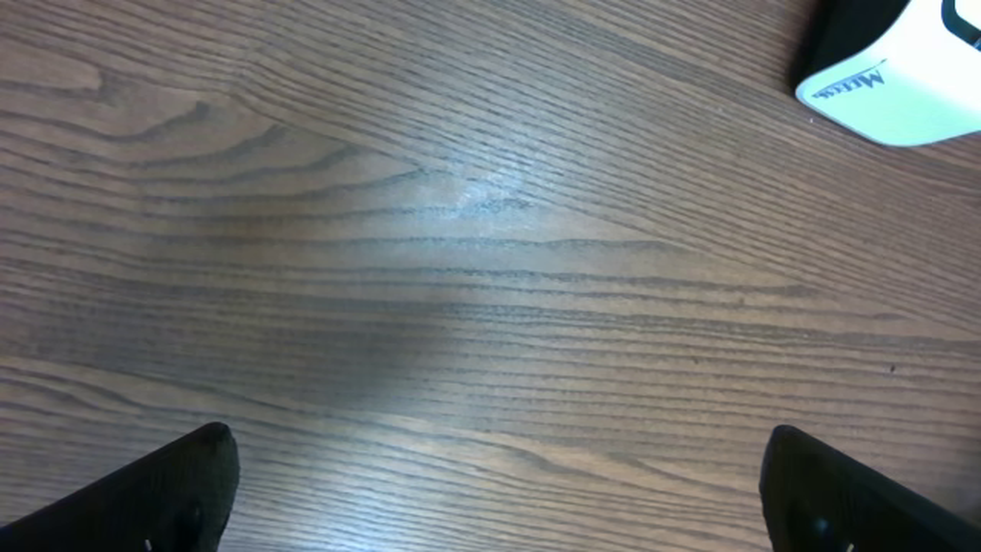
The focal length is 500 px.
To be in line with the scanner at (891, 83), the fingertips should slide 7 inches right.
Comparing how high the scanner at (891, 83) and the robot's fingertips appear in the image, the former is higher.
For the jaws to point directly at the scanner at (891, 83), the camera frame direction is up.
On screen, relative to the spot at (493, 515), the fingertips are higher.
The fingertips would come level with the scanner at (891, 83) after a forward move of 7 inches.
